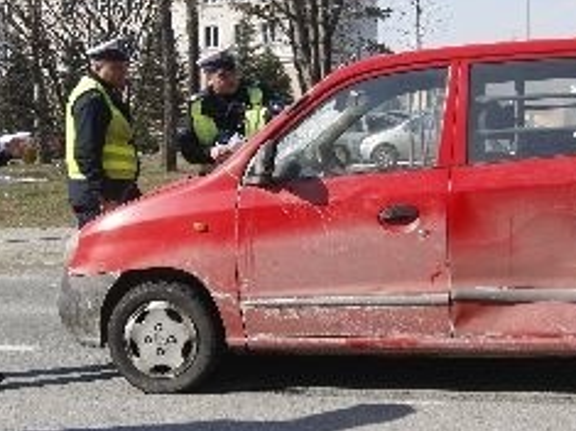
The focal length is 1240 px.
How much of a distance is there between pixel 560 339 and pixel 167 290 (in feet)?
6.56

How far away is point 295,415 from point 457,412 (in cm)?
77

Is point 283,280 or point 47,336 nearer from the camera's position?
point 283,280

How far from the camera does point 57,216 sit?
61.7 feet

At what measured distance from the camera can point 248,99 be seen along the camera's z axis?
891 centimetres

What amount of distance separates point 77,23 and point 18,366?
2767cm

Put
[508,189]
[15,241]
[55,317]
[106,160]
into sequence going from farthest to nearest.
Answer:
[15,241] → [55,317] → [106,160] → [508,189]

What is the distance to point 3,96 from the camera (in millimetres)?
37528

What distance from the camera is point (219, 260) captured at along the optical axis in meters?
6.30

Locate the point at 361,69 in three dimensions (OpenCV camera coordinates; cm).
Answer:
(37, -74, 622)

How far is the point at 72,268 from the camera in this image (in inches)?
263

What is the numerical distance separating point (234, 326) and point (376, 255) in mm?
866

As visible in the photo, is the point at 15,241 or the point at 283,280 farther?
the point at 15,241

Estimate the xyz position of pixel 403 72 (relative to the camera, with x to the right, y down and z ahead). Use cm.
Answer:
(57, -72, 615)

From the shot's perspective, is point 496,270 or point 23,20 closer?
point 496,270

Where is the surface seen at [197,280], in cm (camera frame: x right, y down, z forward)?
(-47, 33, 639)

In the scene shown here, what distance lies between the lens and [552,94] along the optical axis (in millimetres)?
5927

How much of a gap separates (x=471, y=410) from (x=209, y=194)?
1.69 meters

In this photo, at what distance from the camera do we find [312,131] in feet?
20.3

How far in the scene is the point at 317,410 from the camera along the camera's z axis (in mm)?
6057

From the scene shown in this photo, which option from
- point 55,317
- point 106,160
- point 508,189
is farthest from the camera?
point 55,317

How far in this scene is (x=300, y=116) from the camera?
620 centimetres

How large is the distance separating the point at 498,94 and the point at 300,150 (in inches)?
40.1
